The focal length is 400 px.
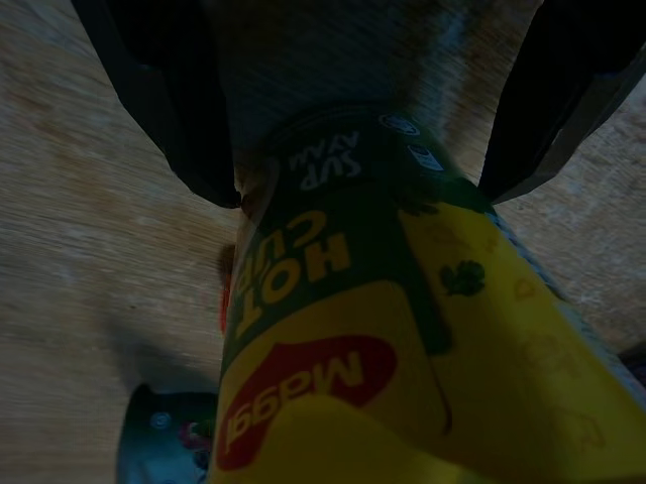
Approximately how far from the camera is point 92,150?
118 mm

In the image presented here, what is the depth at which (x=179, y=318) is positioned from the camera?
0.600 ft

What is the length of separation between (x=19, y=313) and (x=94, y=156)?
0.090m

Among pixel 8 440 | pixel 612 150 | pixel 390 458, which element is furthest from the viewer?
pixel 8 440

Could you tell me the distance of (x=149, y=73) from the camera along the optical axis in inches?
2.44

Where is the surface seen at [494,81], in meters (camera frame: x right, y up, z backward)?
(0.052, 0.052, -0.121)

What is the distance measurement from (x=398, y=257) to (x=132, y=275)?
0.130 metres

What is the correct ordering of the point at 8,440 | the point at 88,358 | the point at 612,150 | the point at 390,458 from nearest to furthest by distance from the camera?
the point at 390,458 → the point at 612,150 → the point at 88,358 → the point at 8,440

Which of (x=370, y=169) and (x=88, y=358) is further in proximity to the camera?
(x=88, y=358)

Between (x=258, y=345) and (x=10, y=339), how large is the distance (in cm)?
17.1

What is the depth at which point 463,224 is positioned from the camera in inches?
2.66

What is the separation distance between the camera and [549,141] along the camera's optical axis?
7.6 cm

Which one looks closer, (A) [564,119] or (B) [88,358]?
(A) [564,119]

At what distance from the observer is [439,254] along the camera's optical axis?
0.062m

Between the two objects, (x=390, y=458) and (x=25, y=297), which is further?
(x=25, y=297)

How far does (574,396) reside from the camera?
47mm

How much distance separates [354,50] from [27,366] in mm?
206

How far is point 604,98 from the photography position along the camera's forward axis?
0.067m

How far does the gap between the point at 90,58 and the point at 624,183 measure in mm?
194

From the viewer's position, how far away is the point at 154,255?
0.152 metres

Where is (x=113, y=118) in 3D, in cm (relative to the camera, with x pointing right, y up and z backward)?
(-5.9, 3.7, -11.2)

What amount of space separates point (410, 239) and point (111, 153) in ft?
0.325

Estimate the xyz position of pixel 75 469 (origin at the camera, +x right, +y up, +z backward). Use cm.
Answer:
(-18.4, -16.1, -29.2)
